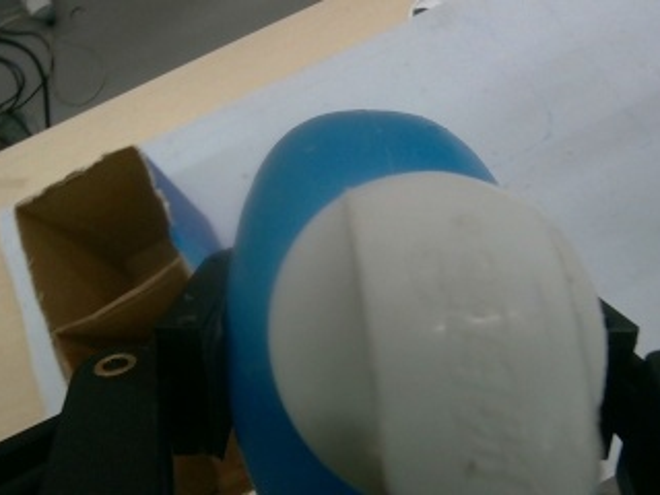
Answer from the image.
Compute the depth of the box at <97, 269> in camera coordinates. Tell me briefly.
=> I'd estimate 39.4 centimeters.
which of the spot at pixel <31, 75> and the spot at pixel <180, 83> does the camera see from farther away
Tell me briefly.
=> The more distant is the spot at pixel <31, 75>.
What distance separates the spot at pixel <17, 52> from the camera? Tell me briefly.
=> Somewhere near 129.2 centimeters.
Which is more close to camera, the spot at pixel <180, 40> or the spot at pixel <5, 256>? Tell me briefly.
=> The spot at pixel <5, 256> sits closer.
